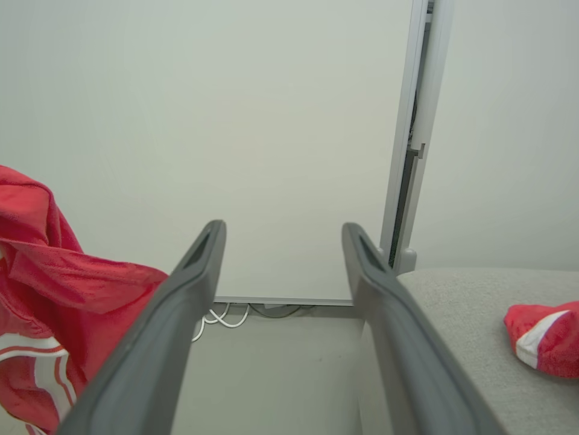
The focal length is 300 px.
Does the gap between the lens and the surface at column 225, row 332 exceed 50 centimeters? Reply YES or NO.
YES.

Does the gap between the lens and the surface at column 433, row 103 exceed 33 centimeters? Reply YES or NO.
YES.

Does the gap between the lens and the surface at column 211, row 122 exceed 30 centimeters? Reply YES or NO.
YES.

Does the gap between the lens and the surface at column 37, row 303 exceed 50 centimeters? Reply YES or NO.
NO.

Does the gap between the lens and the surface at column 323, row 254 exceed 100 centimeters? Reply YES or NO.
NO.

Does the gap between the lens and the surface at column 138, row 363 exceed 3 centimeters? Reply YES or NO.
YES.

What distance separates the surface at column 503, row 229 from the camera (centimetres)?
72.4 centimeters.

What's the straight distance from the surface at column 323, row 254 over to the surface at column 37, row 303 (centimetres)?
63.1 centimeters.

